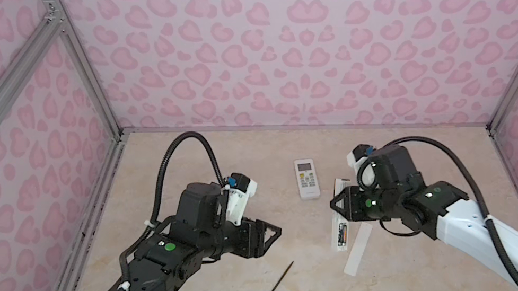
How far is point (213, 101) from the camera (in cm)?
118.4
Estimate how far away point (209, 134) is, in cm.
123.0
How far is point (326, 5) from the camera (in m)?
0.968
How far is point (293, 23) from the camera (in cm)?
100.1
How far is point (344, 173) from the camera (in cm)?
112.7
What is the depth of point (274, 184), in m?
1.112
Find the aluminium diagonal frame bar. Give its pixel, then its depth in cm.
(12, 76), 77.5 cm
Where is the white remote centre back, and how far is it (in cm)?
(306, 174), 110.0 cm
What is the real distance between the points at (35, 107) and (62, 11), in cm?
23.9
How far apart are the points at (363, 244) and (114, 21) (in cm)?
82.5
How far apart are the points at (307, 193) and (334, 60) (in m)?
0.370
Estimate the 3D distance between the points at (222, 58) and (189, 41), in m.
0.096
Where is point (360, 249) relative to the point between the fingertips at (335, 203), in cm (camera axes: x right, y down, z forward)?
7.6, 12.5, 12.1
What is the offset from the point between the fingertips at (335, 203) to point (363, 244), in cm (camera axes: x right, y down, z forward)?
8.5, 11.3, 12.7
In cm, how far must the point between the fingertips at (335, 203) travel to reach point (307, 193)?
22.3
